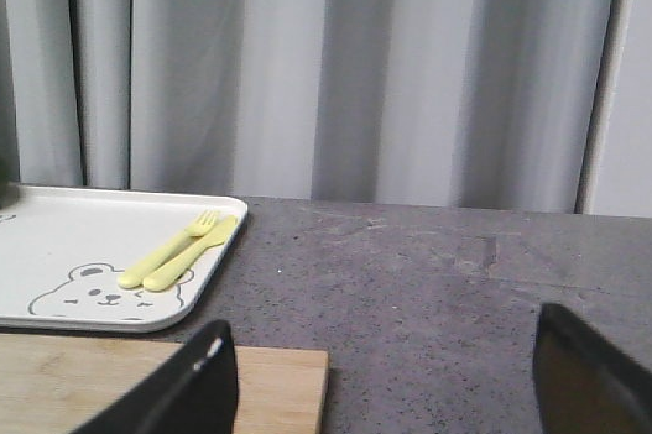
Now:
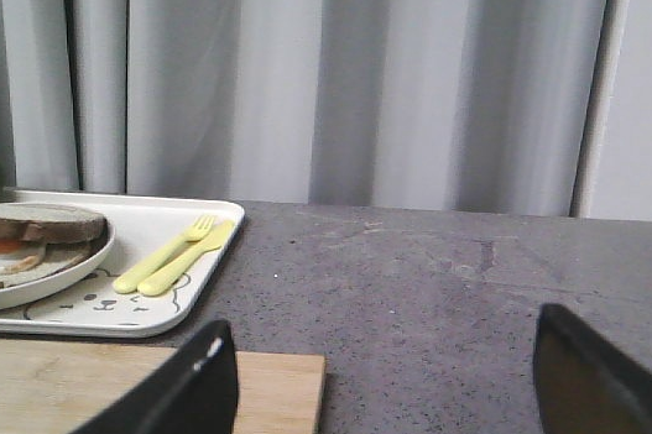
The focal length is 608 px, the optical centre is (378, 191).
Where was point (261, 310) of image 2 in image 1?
[265, 306]
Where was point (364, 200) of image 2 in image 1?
[367, 197]
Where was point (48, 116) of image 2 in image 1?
[52, 113]
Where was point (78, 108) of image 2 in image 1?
[82, 104]
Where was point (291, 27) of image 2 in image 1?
[294, 24]
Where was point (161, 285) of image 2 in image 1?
[165, 280]
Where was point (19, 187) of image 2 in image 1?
[23, 182]
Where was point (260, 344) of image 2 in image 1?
[264, 339]
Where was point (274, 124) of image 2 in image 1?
[277, 120]
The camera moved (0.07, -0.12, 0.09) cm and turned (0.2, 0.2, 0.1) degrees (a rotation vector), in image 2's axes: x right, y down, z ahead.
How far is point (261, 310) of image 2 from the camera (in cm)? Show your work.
Same point in image 1: (265, 306)
Lens distortion: small
Without the rotation = (265, 306) rotated by (-0.2, -0.2, -0.1) degrees = (263, 308)
Disparity in x = 263 − 261 = 2 px, too small to triangulate
Depth ≈ 49.9 cm
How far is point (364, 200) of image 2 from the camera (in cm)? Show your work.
Same point in image 1: (367, 197)
Lens distortion: small
Without the rotation = (367, 197) rotated by (-0.2, -0.2, -0.1) degrees = (365, 199)
Disparity in x = 365 − 364 = 1 px, too small to triangulate
Depth ≈ 78.0 cm
